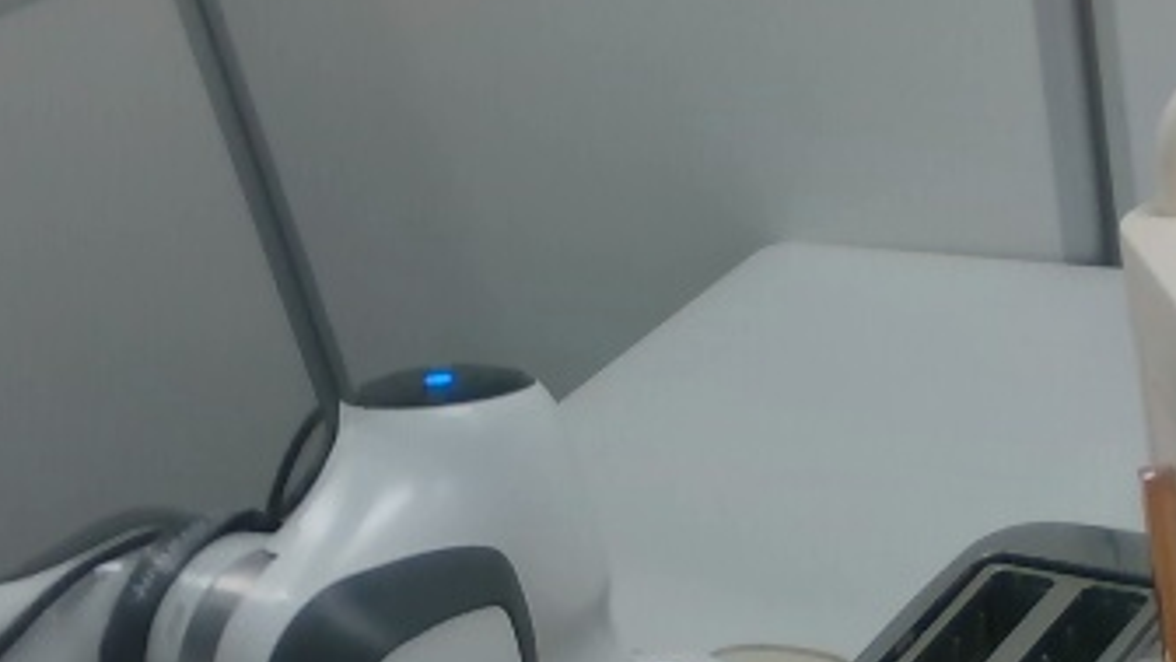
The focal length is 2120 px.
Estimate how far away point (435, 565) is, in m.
0.717
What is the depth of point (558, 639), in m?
0.769
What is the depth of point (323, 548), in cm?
70.8
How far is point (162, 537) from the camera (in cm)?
75.9
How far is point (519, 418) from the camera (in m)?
0.743
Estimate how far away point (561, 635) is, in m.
0.770
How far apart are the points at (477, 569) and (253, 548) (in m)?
0.078
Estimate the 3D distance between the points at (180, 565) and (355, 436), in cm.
7.5
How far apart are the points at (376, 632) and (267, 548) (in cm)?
5.8
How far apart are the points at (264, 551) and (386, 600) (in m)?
0.054
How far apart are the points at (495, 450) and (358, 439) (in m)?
0.047
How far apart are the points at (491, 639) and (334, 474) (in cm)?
7.9
